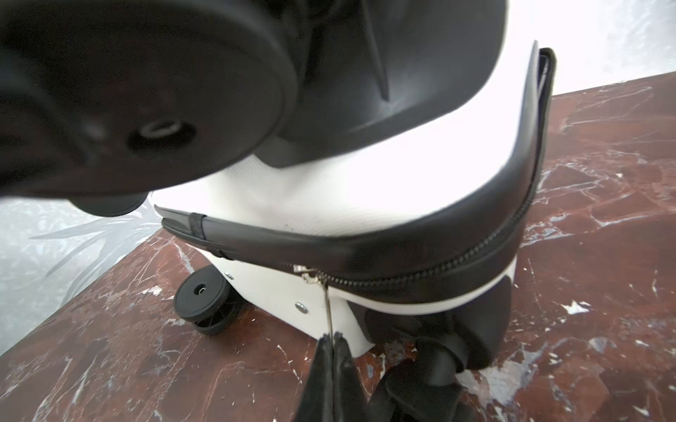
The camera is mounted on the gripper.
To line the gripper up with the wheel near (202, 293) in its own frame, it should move 13.3cm left and 10.1cm down.
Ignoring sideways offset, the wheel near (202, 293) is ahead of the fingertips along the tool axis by 13.3cm.
